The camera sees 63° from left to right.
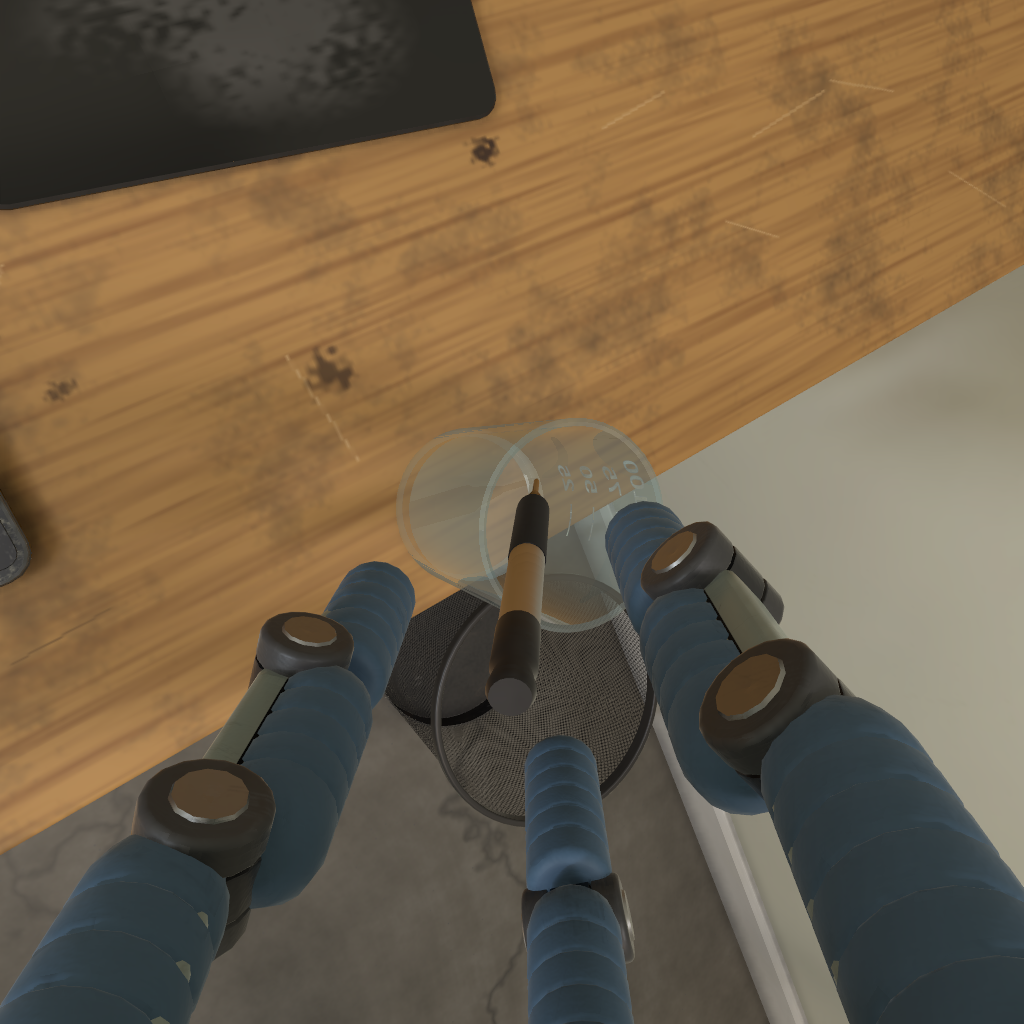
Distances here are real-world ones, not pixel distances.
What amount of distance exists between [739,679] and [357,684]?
6.2cm

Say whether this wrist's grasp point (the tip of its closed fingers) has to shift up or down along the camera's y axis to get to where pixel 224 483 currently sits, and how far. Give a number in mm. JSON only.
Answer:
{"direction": "up", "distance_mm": 38}

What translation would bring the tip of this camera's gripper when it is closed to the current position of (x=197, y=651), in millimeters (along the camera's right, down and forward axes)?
(-95, 11, 80)

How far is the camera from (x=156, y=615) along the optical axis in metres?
0.24

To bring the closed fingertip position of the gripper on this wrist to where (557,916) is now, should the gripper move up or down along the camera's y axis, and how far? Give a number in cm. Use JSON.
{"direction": "down", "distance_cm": 3.6}

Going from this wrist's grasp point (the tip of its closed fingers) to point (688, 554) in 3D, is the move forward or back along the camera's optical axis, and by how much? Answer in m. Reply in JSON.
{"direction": "back", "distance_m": 0.040}

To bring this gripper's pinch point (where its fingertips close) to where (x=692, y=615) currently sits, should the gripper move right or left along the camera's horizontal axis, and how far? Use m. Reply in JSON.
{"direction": "right", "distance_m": 0.022}

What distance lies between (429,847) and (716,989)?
61.4 centimetres

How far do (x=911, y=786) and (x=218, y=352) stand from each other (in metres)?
0.22

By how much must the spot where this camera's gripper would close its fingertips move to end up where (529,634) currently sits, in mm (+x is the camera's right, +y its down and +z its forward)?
(1, -5, 9)

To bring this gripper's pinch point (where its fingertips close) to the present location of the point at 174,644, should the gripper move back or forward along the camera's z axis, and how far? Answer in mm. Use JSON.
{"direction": "forward", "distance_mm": 77}

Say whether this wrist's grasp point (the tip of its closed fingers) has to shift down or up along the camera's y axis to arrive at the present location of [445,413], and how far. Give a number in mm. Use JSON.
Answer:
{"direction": "up", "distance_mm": 62}

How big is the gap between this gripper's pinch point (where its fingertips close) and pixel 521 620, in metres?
0.01

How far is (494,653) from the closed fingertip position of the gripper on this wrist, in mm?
8

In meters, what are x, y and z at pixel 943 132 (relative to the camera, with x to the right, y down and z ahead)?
(0.190, -0.167, 0.368)

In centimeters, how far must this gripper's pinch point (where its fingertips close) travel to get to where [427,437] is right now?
12.4

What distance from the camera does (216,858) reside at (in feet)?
0.29

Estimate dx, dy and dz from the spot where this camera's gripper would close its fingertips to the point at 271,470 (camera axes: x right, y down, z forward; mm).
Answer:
(-75, -42, 86)

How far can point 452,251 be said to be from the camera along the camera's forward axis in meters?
0.27

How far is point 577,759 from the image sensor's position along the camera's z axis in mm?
176
